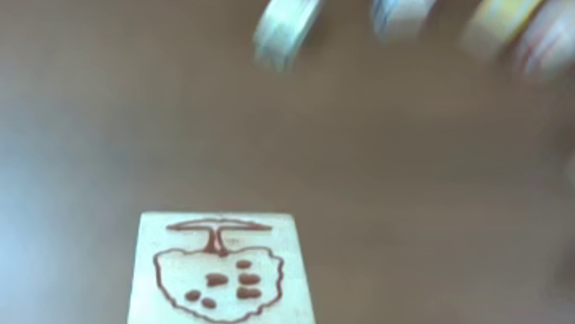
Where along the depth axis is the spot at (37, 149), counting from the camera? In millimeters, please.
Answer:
356
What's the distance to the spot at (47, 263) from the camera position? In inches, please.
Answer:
13.0
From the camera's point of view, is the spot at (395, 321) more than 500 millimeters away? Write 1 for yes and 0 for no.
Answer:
0
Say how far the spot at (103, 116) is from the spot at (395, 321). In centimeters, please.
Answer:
24.5
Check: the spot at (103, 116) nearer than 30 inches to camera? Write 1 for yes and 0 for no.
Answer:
1
